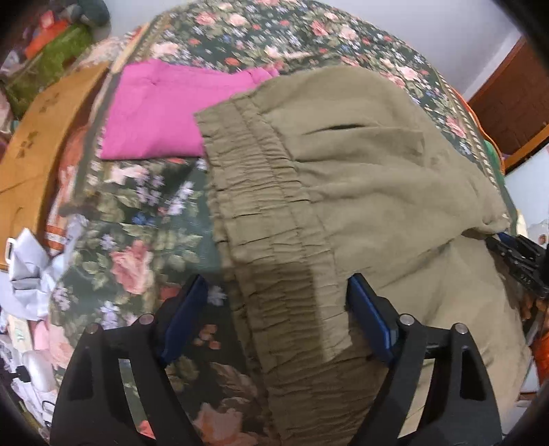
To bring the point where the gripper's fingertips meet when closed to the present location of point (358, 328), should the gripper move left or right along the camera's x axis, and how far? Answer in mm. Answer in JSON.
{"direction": "right", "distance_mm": 42}

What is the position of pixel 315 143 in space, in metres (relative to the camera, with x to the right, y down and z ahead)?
(0.026, -0.052, 0.133)

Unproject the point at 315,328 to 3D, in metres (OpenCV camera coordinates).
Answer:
(0.019, 0.051, 0.091)

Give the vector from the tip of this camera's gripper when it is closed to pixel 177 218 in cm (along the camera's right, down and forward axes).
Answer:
(-6.5, -3.7, 0.0)

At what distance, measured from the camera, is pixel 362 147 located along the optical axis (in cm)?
13.6

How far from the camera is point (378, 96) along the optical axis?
6.19 inches

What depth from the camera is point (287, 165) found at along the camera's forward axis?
12.5cm

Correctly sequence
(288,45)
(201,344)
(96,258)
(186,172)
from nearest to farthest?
(201,344), (96,258), (186,172), (288,45)

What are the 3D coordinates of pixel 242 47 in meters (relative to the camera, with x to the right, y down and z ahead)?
(-0.064, -0.336, 0.303)

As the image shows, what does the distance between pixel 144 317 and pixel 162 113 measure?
23.2cm

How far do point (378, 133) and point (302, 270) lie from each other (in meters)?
0.12

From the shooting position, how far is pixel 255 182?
12.1 cm

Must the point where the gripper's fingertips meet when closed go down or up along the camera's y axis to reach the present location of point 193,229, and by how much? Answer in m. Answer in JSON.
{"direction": "up", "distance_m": 0.030}

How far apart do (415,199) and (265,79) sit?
10.01 inches

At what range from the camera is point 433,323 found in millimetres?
95

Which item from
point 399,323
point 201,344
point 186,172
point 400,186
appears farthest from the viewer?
point 186,172

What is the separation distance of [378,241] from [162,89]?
29.5 cm

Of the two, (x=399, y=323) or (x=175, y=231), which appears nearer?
(x=399, y=323)

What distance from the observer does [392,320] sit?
0.223 feet

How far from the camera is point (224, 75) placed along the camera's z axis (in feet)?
0.87

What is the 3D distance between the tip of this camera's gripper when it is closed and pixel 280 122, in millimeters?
108

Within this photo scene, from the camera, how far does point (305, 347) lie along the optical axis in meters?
0.09

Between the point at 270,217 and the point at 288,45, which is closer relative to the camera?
the point at 270,217

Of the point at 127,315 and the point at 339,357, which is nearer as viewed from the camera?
the point at 339,357

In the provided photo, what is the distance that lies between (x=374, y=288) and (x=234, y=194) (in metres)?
0.10

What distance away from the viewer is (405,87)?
11.87 inches

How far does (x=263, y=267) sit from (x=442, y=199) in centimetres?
13.9
